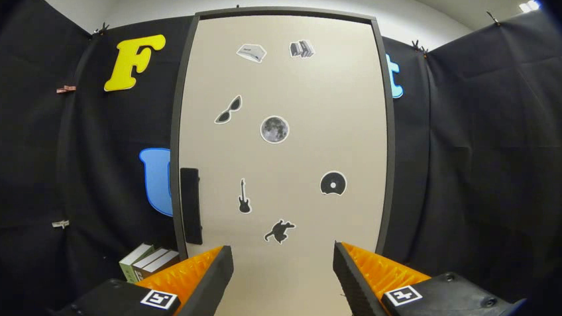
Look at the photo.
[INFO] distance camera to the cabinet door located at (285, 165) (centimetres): 29.3
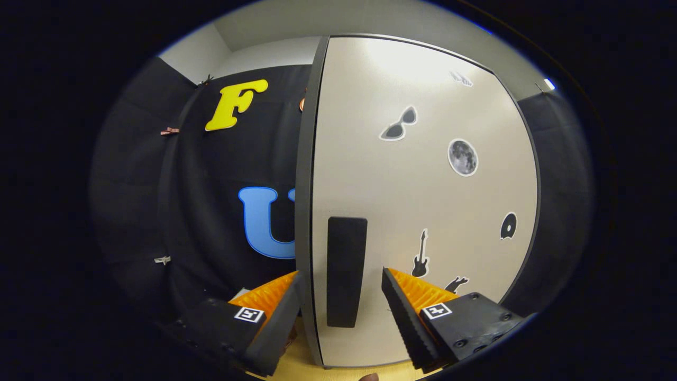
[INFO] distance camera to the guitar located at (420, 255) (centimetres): 13.5
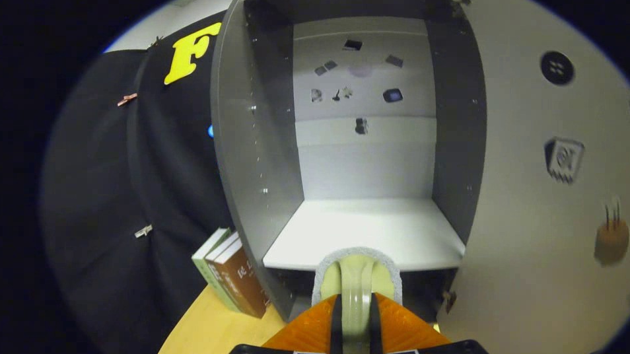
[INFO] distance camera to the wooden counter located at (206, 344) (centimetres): 35.3
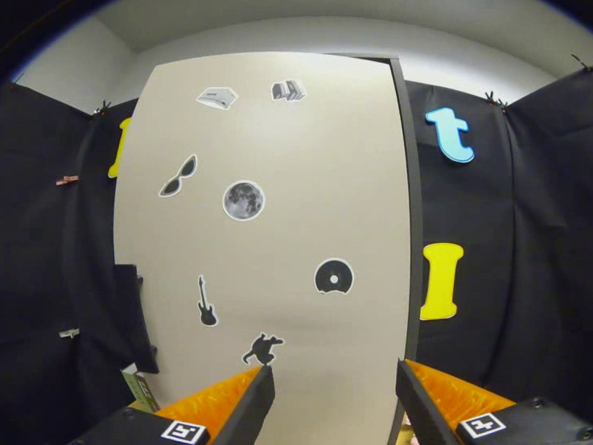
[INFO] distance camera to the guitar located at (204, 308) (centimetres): 24.4
